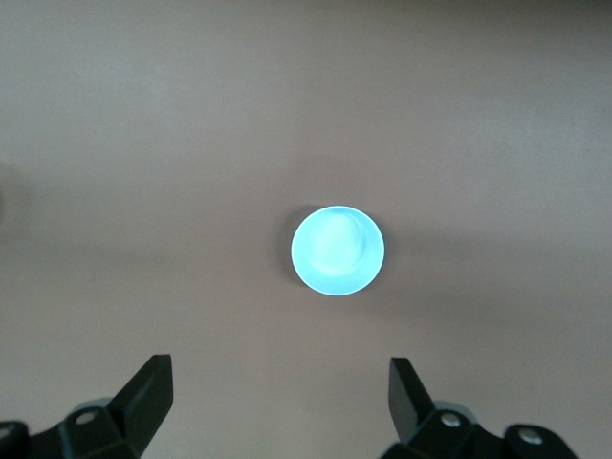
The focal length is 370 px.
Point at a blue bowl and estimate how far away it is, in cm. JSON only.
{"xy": [338, 244], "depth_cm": 51.8}
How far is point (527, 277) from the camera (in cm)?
53.2
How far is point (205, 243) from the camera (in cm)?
52.2
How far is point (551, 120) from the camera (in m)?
0.486
